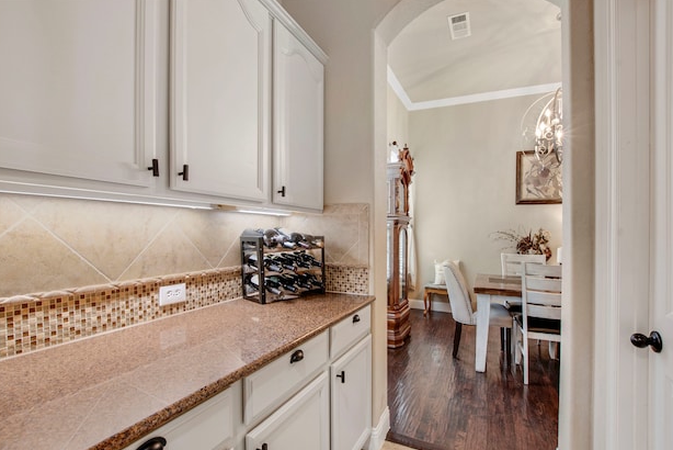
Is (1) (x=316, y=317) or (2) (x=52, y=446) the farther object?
(1) (x=316, y=317)

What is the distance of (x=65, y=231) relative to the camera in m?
1.04

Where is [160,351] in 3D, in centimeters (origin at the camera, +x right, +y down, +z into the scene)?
(-55, 40, 95)

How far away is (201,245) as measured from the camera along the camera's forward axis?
152cm

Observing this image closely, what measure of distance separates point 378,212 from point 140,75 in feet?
4.43

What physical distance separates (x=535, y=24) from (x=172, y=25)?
344cm

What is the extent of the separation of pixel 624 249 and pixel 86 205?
198cm

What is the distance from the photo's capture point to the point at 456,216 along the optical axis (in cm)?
465

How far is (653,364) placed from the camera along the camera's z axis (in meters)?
1.06

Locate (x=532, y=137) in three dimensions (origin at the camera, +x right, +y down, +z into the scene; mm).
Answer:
(2793, -1239, 4302)

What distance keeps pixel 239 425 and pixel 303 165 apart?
4.15ft

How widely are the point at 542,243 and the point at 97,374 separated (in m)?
4.80

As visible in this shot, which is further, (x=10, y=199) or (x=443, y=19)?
(x=443, y=19)

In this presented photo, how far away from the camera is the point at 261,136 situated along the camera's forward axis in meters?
1.45

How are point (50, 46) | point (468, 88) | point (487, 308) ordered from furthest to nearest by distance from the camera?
point (468, 88), point (487, 308), point (50, 46)

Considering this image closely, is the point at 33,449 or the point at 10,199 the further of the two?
the point at 10,199

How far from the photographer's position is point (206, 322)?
4.15 feet

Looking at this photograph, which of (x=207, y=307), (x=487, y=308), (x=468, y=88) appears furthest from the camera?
(x=468, y=88)

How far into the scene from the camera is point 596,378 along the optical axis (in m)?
1.28

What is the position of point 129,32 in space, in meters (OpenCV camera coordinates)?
(-0.62, -0.58, 0.94)

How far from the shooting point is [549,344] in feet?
9.76

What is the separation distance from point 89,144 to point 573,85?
186cm

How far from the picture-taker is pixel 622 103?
114 cm
